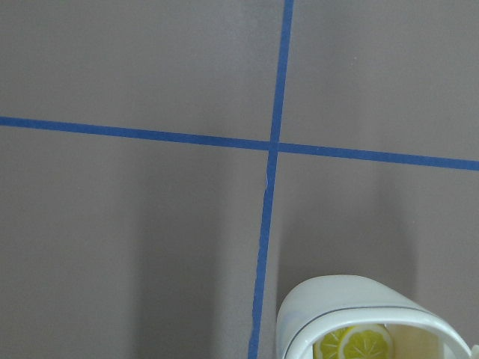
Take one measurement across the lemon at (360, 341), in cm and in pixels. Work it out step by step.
True span: about 5.3 cm
Opposite edges: (340, 341), (391, 341)
Apparent span = 391 - 340 = 51 px
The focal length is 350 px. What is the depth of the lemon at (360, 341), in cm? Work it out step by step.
Distance = focal length * true span / apparent span = 350 * 5.3 / 51 = 36.4 cm
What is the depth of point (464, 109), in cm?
36.9
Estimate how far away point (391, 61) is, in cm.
37.4
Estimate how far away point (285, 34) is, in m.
0.380
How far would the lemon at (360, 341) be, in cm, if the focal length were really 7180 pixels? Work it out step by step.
Distance = focal length * true span / apparent span = 7180 * 5.3 / 51 = 746.2 cm
